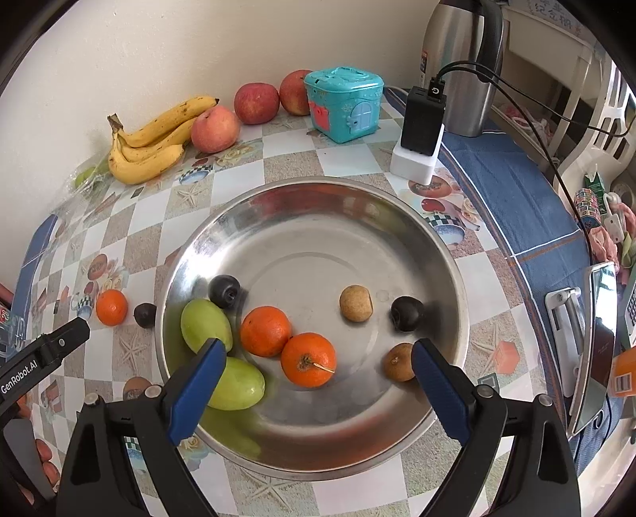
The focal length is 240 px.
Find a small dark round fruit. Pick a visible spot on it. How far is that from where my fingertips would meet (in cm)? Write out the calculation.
Where the fingertips would meet: pixel (318, 340), depth ≈ 12.9 cm
Small dark round fruit: pixel (223, 289), depth ≈ 18.3 cm
Ahead = object depth - fingertip depth = 18.3 - 12.9 = 5.4 cm
Right of the fingertips ≈ -7.4 cm
Down from the fingertips ≈ -2.4 cm
Distance = √(ahead² + right² + down²) = √(5.4² + (-7.4)² + (-2.4)²) = 9.5 cm
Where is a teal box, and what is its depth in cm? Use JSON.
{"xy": [343, 96], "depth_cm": 21.6}
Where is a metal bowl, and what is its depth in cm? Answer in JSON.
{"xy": [301, 239], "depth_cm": 21.9}
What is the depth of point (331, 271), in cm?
20.4
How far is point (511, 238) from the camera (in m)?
0.200
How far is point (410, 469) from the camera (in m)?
0.126
